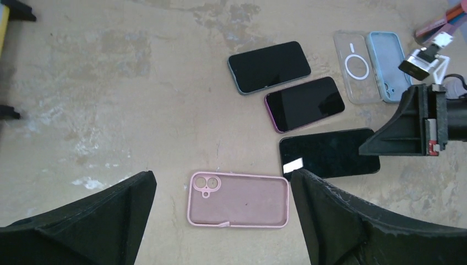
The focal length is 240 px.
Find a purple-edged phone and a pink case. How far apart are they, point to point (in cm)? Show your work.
Purple-edged phone: at (307, 102), depth ≈ 40.8 cm
Pink case: at (245, 202), depth ≈ 35.6 cm
Offset across the image ≈ 19.1 cm
Depth offset = 40.8 − 35.6 = 5.2 cm
Total distance = √(offset across the image² + depth offset²) = √(19.1² + 5.2²) = 19.8 cm
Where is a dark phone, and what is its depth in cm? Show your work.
Location: (268, 66)
Opposite edges: (263, 48), (275, 85)
Size in pixels = √((275 − 263)² + (85 − 48)²) = 39 px
Real size ≈ 6.9 cm
Depth = focal length × real size ÷ size in pixels = 240 × 6.9 ÷ 39 = 42.5 cm
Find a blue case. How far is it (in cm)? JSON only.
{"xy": [383, 42], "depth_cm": 48.8}
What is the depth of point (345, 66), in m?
0.45
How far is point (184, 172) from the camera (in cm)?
34.6
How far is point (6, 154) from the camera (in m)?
0.30
